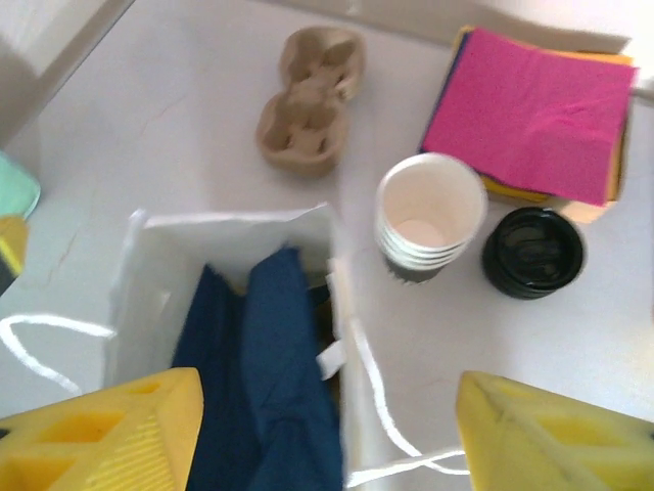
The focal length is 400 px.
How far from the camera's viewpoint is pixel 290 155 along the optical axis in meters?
0.469

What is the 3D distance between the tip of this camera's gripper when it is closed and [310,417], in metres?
0.185

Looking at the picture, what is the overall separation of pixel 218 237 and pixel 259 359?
0.091 m

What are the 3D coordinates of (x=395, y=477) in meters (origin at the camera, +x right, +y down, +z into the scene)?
(0.071, 0.232, 0.399)

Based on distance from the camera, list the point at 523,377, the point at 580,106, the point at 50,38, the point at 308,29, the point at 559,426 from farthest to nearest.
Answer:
the point at 50,38
the point at 308,29
the point at 580,106
the point at 523,377
the point at 559,426

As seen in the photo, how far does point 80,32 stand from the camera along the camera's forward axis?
71.3 cm

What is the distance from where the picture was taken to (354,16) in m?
0.642

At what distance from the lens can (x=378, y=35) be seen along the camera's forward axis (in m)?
0.616

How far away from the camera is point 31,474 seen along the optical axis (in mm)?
60

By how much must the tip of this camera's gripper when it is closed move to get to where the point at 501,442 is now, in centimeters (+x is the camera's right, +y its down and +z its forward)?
(3.1, 0.2, -2.1)

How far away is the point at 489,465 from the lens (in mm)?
77

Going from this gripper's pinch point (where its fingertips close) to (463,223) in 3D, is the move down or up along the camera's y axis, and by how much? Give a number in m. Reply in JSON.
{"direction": "up", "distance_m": 0.053}

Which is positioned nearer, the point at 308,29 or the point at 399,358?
the point at 399,358

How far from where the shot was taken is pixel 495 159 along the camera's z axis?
17.67 inches

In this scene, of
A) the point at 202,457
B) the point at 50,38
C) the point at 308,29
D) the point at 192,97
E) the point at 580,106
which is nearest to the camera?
the point at 202,457

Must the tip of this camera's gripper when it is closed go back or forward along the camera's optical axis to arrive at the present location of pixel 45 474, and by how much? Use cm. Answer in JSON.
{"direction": "back", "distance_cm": 3.4}

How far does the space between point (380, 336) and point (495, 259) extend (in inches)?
5.82

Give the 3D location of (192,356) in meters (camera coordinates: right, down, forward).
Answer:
(-0.098, 0.082, 0.295)

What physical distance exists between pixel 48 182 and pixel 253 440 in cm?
50.7

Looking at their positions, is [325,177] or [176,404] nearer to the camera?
[176,404]

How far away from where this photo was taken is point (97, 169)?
57.3 centimetres

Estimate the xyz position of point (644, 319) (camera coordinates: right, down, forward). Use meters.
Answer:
(0.345, 0.080, 0.429)

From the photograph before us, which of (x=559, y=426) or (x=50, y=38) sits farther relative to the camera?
(x=50, y=38)

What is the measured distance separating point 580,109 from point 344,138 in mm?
276

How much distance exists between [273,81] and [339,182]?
204 mm

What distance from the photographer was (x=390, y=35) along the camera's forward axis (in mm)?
615

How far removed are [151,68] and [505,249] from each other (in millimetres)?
588
